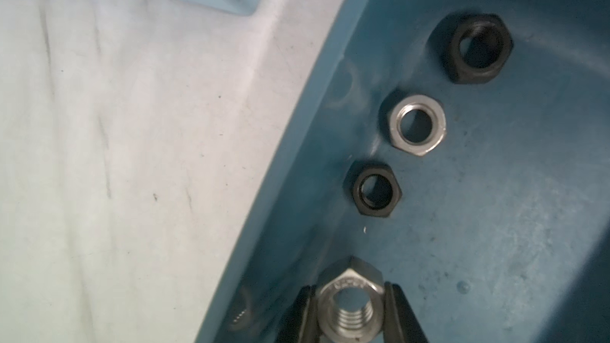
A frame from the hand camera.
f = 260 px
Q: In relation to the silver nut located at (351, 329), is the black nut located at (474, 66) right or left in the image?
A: Right
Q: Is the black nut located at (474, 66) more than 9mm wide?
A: Yes
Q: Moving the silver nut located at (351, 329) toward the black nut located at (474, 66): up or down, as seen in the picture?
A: Up
